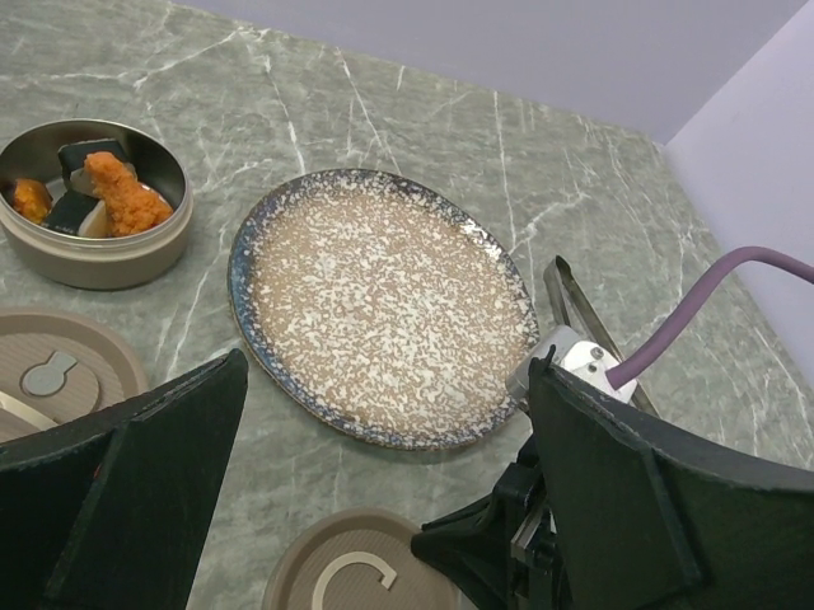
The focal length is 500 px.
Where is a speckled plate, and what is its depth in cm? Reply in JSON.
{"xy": [379, 305], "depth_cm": 41.6}
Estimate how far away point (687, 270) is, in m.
0.667
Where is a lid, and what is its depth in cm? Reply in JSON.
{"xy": [351, 562], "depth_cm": 29.5}
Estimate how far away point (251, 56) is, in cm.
54.6
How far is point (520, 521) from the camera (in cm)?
22.2
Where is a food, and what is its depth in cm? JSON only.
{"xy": [32, 197], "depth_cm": 29.5}
